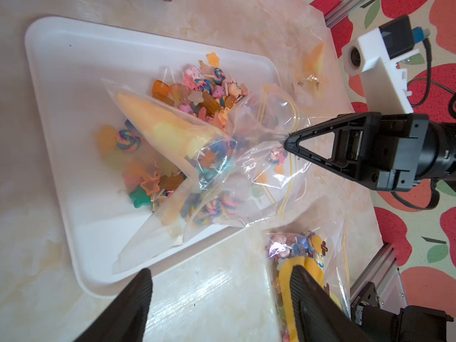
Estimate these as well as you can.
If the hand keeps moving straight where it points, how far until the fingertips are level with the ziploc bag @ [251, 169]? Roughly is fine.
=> About 11 centimeters, forward only.
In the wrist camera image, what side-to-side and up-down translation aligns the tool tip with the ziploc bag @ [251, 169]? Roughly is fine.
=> You'd go 3 centimeters right and 0 centimeters up.
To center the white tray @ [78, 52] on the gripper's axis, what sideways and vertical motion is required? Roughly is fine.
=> Move the gripper 15 centimeters left and 10 centimeters up.
